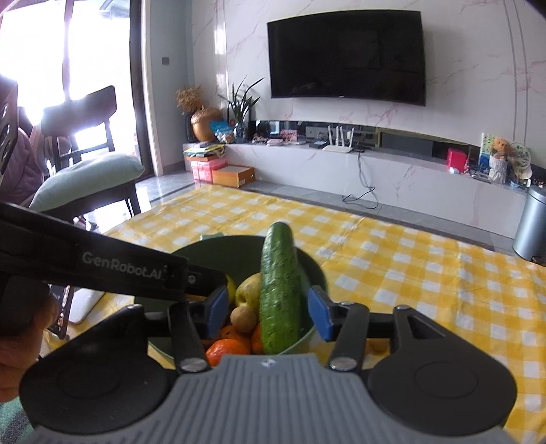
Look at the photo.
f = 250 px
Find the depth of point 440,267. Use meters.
0.37 metres.

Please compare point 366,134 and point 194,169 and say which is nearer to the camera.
Point 366,134.

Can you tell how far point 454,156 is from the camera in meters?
1.34 metres.

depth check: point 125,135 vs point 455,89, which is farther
Point 125,135.

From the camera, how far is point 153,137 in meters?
2.43 metres.

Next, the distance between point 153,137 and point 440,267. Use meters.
2.78 metres.

